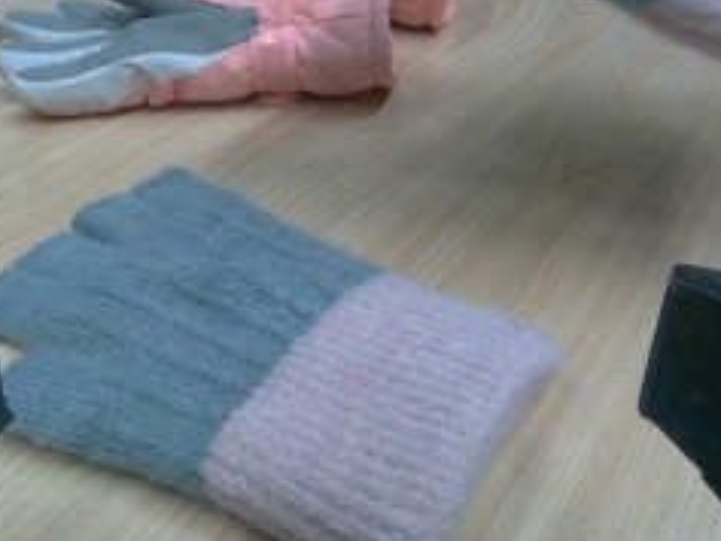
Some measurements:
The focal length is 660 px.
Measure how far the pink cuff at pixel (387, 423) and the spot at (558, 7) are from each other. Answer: The distance from the pink cuff at pixel (387, 423) to the spot at (558, 7) is 37.6 cm.
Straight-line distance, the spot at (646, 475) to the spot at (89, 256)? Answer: Measured point to point, the spot at (646, 475) and the spot at (89, 256) are 16.2 cm apart.
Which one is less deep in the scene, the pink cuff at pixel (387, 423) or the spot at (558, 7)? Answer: The pink cuff at pixel (387, 423) and the spot at (558, 7) differ in depth, and the closer of them is the pink cuff at pixel (387, 423).
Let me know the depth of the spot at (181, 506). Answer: Along the camera's viewing axis, the spot at (181, 506) is 14.2 cm out.
